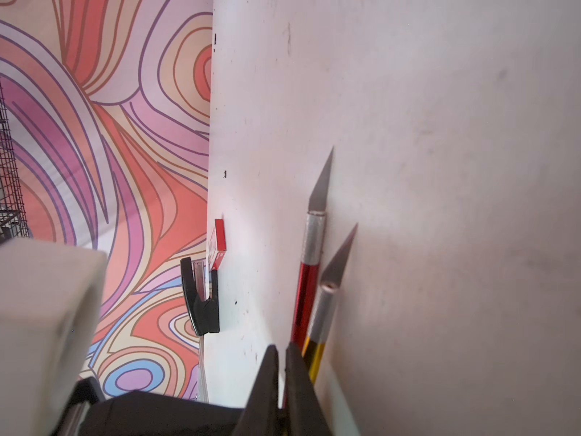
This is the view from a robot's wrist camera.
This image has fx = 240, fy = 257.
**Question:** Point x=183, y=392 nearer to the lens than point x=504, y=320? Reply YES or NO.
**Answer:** NO.

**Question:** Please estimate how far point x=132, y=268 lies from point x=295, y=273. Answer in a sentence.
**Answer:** They're about 47.1 centimetres apart.

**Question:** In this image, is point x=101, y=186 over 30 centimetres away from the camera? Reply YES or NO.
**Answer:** YES.

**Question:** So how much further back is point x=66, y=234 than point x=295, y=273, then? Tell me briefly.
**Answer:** 28.9 centimetres farther.

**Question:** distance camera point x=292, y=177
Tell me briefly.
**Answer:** Somewhere near 12.5 centimetres.

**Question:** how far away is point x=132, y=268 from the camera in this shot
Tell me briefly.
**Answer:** Roughly 47.2 centimetres.

